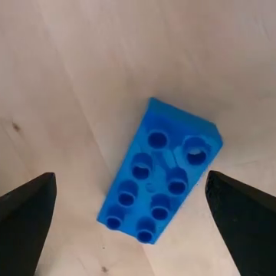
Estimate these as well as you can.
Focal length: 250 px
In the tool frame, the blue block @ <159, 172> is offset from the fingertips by one centimetre right, zero centimetres up and one centimetre forward.
